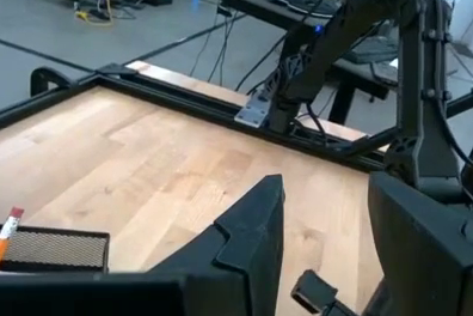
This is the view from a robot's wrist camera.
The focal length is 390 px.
- how much left or right till im lined up with the orange pencil
In meters, please.
- 0.190 metres left, roughly.
- Determine the axial distance between the fingertips and the orange pencil. In meters, please.
- About 0.115 metres along the axis.
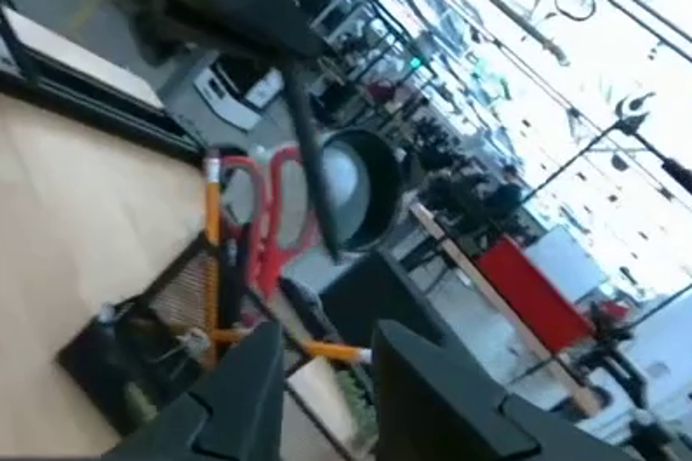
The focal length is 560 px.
- how much left or right till im lined up with the red-handled scissors
In meters, please.
- 0.009 metres left, roughly.
- Determine the axial distance between the fingertips and the red-handled scissors. In meters, please.
- About 0.252 metres along the axis.
